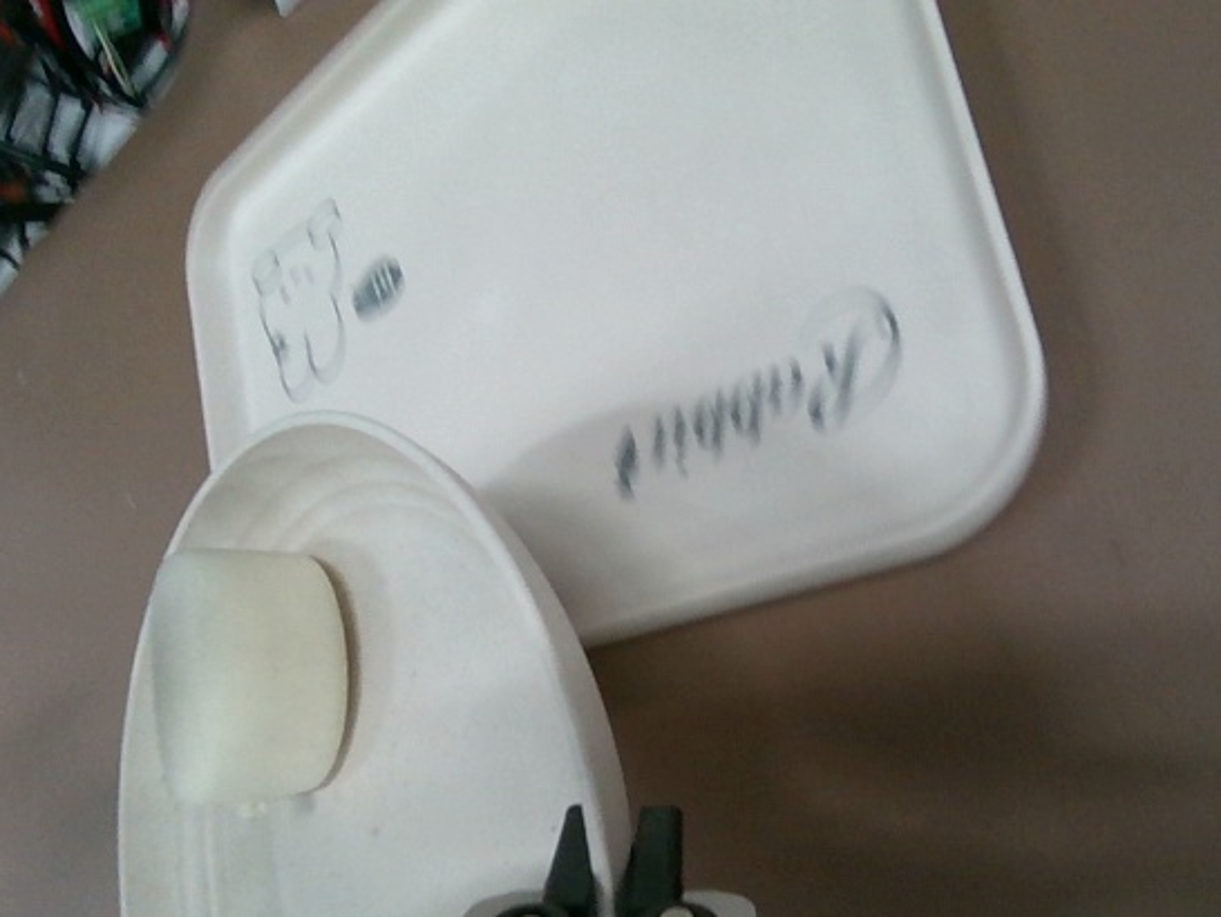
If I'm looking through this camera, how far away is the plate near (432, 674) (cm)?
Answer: 21.4 centimeters.
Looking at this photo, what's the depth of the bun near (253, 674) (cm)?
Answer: 21.7 centimeters.
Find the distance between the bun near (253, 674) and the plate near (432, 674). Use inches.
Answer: 1.8 inches.
